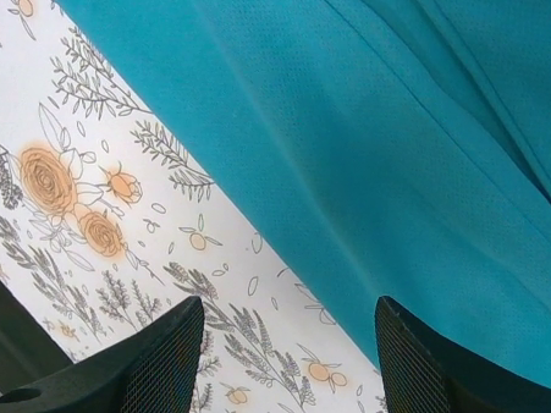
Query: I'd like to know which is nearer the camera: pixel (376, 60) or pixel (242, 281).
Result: pixel (376, 60)
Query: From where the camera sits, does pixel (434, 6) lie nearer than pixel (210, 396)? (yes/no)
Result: Yes
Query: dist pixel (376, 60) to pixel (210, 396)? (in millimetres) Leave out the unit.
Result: 216
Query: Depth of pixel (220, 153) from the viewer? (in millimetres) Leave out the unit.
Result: 201
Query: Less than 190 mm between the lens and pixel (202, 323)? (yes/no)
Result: Yes
